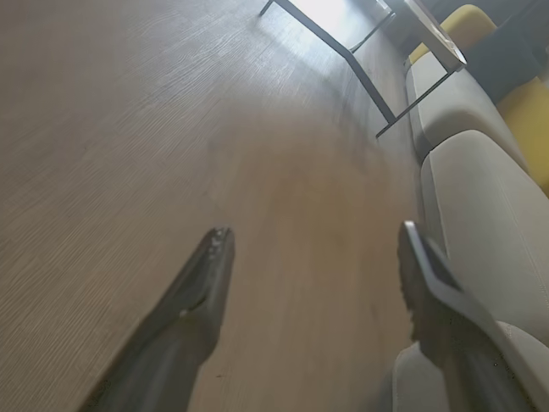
For this image, determine the depth of point (280, 78). A rough figure will do. Reply in plain English.
=> About 1.4 m from the camera.
More than 0.5 m between the camera and point (53, 25)? Answer yes or no.
=> Yes
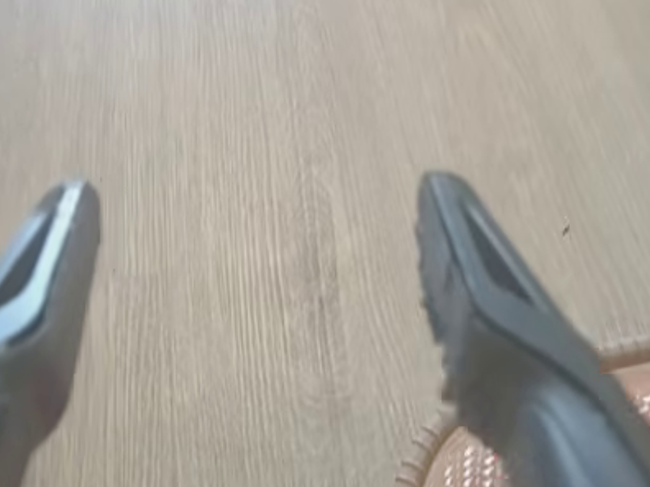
For this image, determine the depth of point (250, 243). A rough figure will do. Reply in plain English.
=> About 0.6 m from the camera.
More than 0.4 m between the camera and point (283, 302)? Answer yes or no.
=> Yes
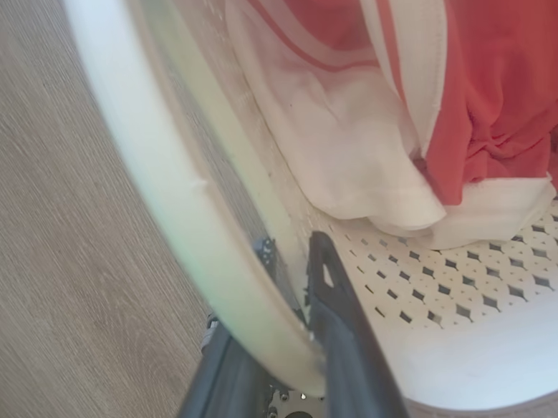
For this image, determine the depth of point (157, 313). A rough figure will do. Reply in plain English.
=> About 0.4 m from the camera.
More than 0.049 m between the camera and point (438, 72)? Answer yes or no.
=> Yes
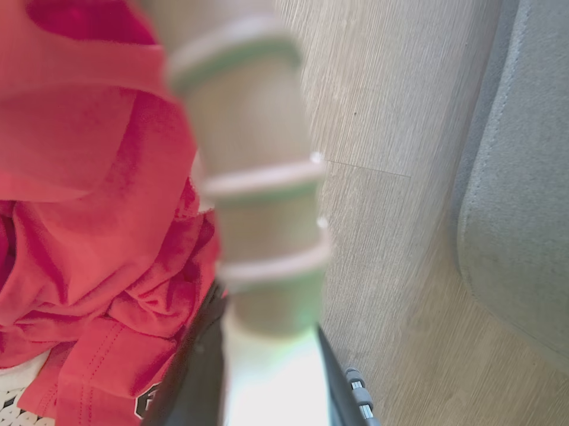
For this image, determine the depth of point (507, 367). A rough figure will do. Reply in plain English.
=> About 0.4 m from the camera.
More than 0.3 m between the camera and point (529, 252)? Answer yes or no.
=> No
